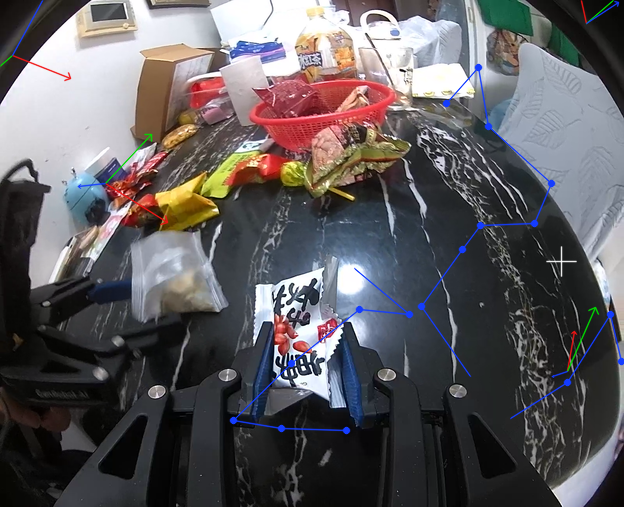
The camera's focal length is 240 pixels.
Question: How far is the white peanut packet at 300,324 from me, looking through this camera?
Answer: 10.5 centimetres.

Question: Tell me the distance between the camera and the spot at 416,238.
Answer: 16.3 centimetres.

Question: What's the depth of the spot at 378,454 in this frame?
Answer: 9.2 centimetres.

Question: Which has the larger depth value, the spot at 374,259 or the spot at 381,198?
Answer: The spot at 381,198.

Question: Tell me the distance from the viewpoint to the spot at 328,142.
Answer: 17.7 centimetres.

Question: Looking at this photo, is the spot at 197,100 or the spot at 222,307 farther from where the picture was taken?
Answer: The spot at 197,100.

